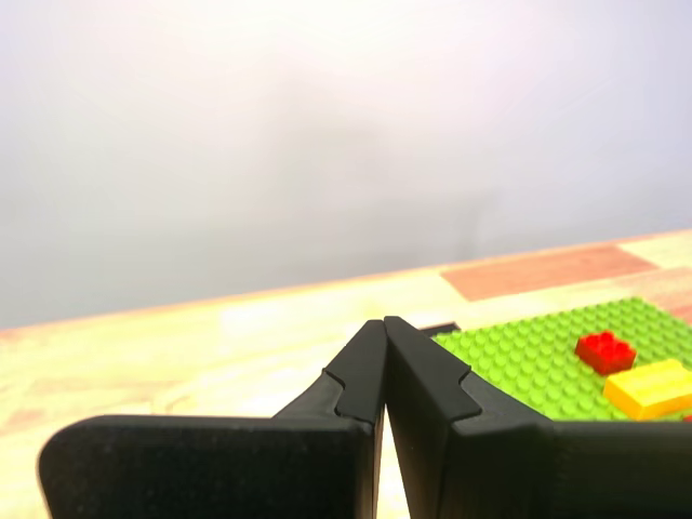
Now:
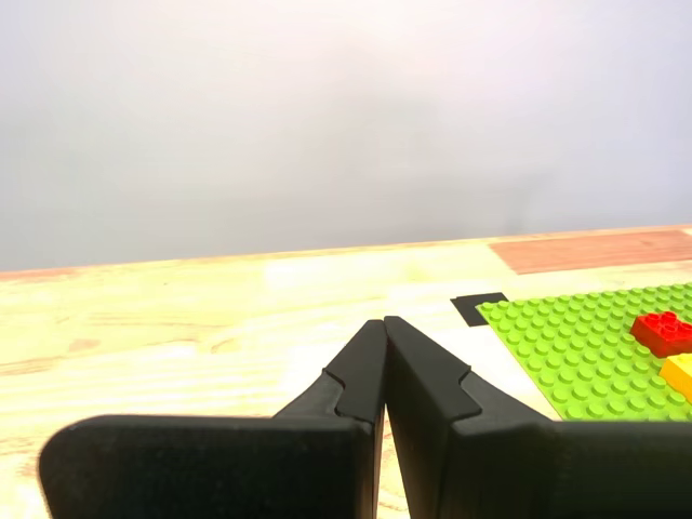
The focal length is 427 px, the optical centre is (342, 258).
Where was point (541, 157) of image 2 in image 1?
[486, 178]
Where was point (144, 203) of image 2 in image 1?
[93, 248]
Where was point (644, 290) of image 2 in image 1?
[585, 309]
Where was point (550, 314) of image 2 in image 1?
[501, 340]
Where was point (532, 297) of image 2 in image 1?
[483, 325]
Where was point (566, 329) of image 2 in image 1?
[516, 355]
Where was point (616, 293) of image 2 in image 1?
[560, 314]
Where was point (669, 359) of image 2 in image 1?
[610, 379]
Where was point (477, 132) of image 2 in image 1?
[424, 158]
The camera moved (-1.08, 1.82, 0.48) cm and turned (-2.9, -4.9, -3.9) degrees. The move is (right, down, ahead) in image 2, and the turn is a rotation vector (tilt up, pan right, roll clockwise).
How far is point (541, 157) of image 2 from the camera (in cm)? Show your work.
In image 1: (486, 178)
Lens distortion: small
Corrected for the turn = (486, 178) rotated by (2.9, 4.9, 3.9) degrees = (536, 164)
Parallax in y = 164 - 157 = 7 px, too small to triangulate
Estimated depth ≈ 106.8 cm
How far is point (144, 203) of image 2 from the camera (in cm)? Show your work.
In image 1: (93, 248)
Lens distortion: small
Corrected for the turn = (93, 248) rotated by (2.9, 4.9, 3.9) degrees = (141, 212)
Parallax in y = 212 - 203 = 9 px, too small to triangulate
Estimated depth ≈ 95.3 cm
